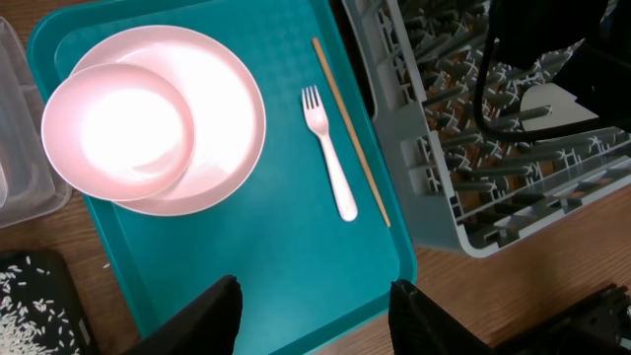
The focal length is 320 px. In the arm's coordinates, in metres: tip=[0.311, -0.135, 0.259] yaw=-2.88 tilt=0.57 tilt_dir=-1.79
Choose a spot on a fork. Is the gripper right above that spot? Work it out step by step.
Fork: pixel (316, 118)
Going straight down, the gripper lands at: (245, 218)
Gap right in the image ≈ 0.077 m
Gap up in the image ≈ 0.113 m
Image right, in the arm's axes = (cos(yaw), sin(yaw)) = (cos(-2.88), sin(-2.88)) = (-0.966, -0.259)
Image up, in the arm's axes = (-sin(yaw), cos(yaw)) = (0.259, -0.966)
Move = gap right × image right + gap up × image up = 0.077 × (-0.966, -0.259) + 0.113 × (0.259, -0.966) = (-0.045, -0.129) m
Goal = tip + move = (0.311, -0.135) + (-0.045, -0.129) = (0.266, -0.264) m
Distance to move = √((-0.045)² + (-0.129)²) = 0.137 m
Lined up (within 0.02 m)? 0.137 ≥ 0.02, so no
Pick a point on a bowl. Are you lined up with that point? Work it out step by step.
Bowl: pixel (119, 126)
Going straight down, the gripper lands at: (245, 218)
Gap right in the image ≈ -0.123 m
Gap up in the image ≈ 0.091 m
Image right, in the arm's axes = (cos(yaw), sin(yaw)) = (cos(-2.88), sin(-2.88)) = (-0.966, -0.259)
Image up, in the arm's axes = (-sin(yaw), cos(yaw)) = (0.259, -0.966)
Move = gap right × image right + gap up × image up = -0.123 × (-0.966, -0.259) + 0.091 × (0.259, -0.966) = (0.142, -0.056) m
Goal = tip + move = (0.311, -0.135) + (0.142, -0.056) = (0.453, -0.191) m
Distance to move = √(0.142² + (-0.056)²) = 0.153 m
Lined up (within 0.02 m)? 0.153 ≥ 0.02, so no
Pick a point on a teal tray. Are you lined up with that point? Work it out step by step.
Teal tray: pixel (314, 264)
Going straight down, the gripper lands at: (245, 218)
Gap right in the image ≈ 0.078 m
Gap up in the image ≈ -0.054 m
Image right, in the arm's axes = (cos(yaw), sin(yaw)) = (cos(-2.88), sin(-2.88)) = (-0.966, -0.259)
Image up, in the arm's axes = (-sin(yaw), cos(yaw)) = (0.259, -0.966)
Move = gap right × image right + gap up × image up = 0.078 × (-0.966, -0.259) + (-0.054) × (0.259, -0.966) = (-0.089, 0.032) m
Goal = tip + move = (0.311, -0.135) + (-0.089, 0.032) = (0.222, -0.103) m
Distance to move = √((-0.089)² + 0.032²) = 0.095 m
Lined up (within 0.02 m)? 0.095 ≥ 0.02, so no
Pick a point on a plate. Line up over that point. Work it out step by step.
Plate: pixel (170, 49)
Going straight down, the gripper lands at: (245, 218)
Gap right in the image ≈ -0.080 m
Gap up in the image ≈ 0.172 m
Image right, in the arm's axes = (cos(yaw), sin(yaw)) = (cos(-2.88), sin(-2.88)) = (-0.966, -0.259)
Image up, in the arm's axes = (-sin(yaw), cos(yaw)) = (0.259, -0.966)
Move = gap right × image right + gap up × image up = -0.080 × (-0.966, -0.259) + 0.172 × (0.259, -0.966) = (0.122, -0.145) m
Goal = tip + move = (0.311, -0.135) + (0.122, -0.145) = (0.433, -0.280) m
Distance to move = √(0.122² + (-0.145)²) = 0.189 m
Lined up to begin with (within 0.02 m)? 0.189 ≥ 0.02, so no
